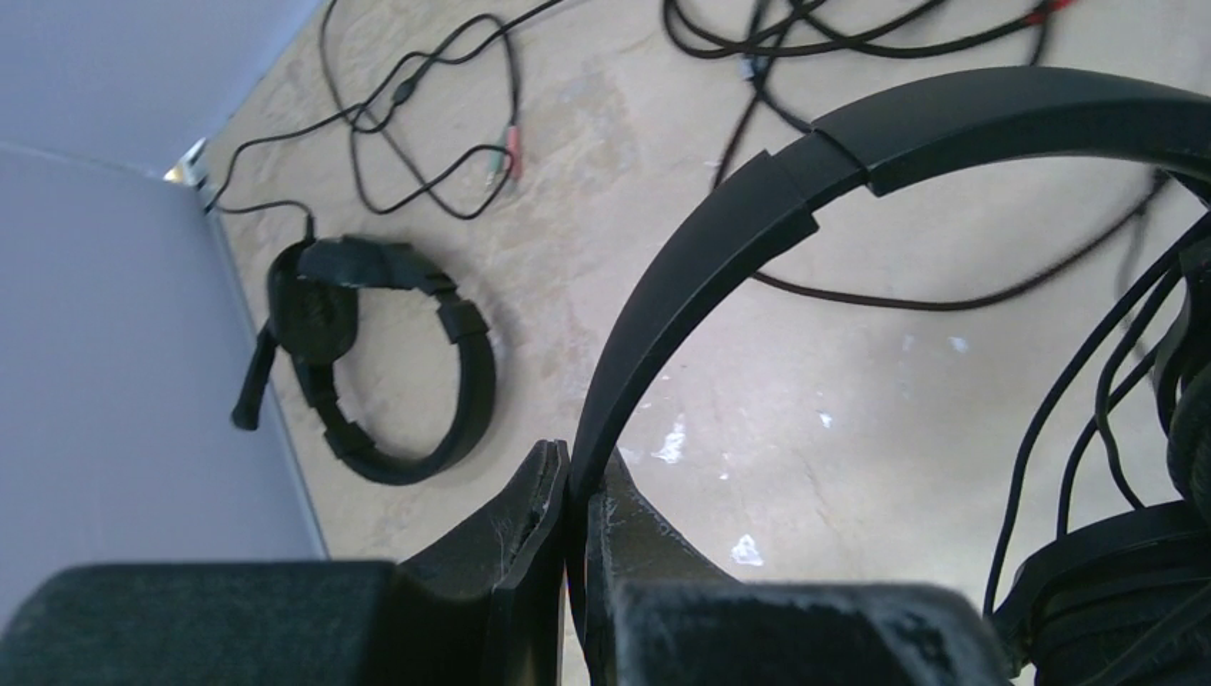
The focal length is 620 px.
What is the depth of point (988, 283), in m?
0.28
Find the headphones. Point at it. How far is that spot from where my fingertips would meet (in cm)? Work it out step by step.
Where the fingertips would meet: at (582, 453), depth ≈ 14.8 cm
Headphones: at (322, 270), depth ≈ 40.1 cm
Ahead = object depth - fingertip depth = 40.1 - 14.8 = 25.3 cm
Right of the fingertips ≈ -18.4 cm
Down from the fingertips ≈ -7.6 cm
Total distance = √(ahead² + right² + down²) = √(25.3² + (-18.4)² + (-7.6)²) = 32.2 cm
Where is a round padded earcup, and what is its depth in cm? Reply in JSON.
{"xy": [1183, 429], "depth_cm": 11.2}
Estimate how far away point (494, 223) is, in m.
0.42
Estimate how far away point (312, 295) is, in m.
0.44
